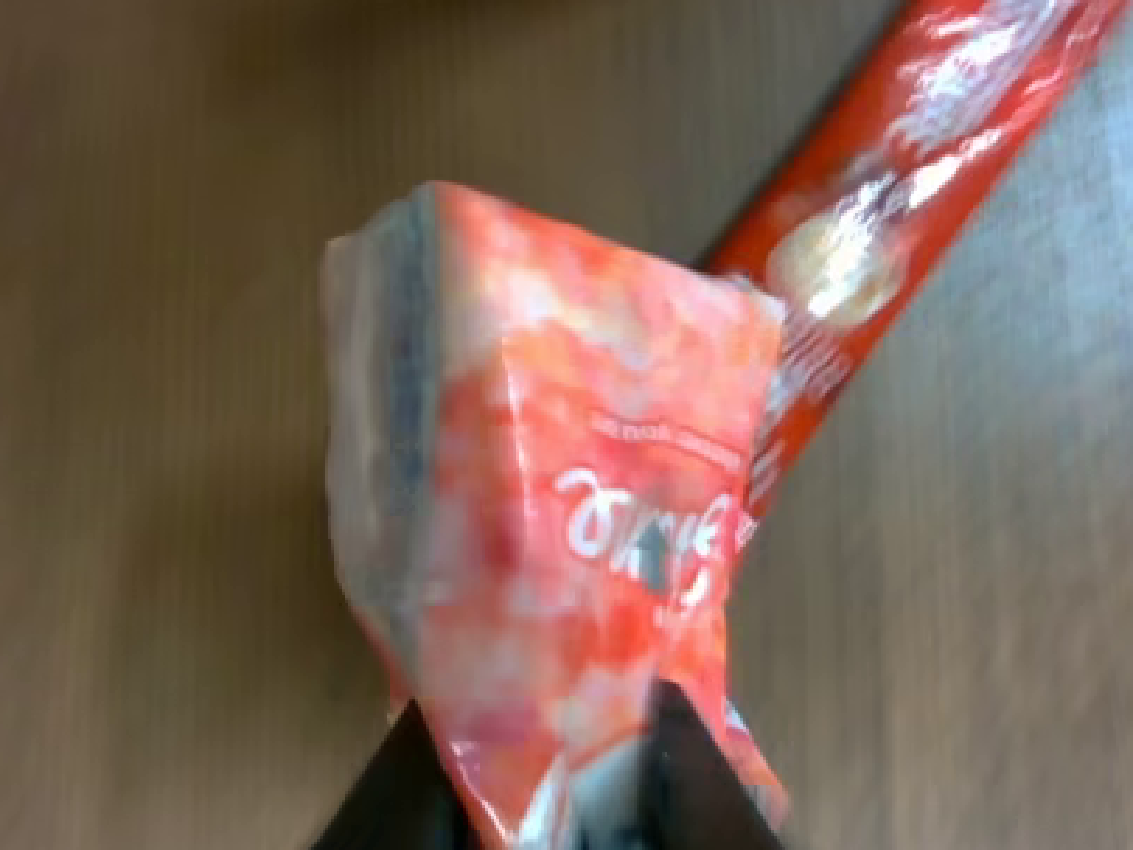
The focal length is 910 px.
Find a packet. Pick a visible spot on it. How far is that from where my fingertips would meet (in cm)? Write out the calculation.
Where the fingertips would meet: pixel (559, 723), depth ≈ 9.5 cm
Packet: pixel (553, 366), depth ≈ 8.3 cm
Ahead = object depth - fingertip depth = 8.3 - 9.5 = -1.2 cm
Right of the fingertips ≈ 0.0 cm
Down from the fingertips ≈ -3.7 cm
Straight-line distance = √(ahead² + right² + down²) = √((-1.2)² + 0.0² + (-3.7)²) = 3.9 cm
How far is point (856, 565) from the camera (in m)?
0.145
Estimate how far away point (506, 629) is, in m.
0.076
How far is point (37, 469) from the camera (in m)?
0.149
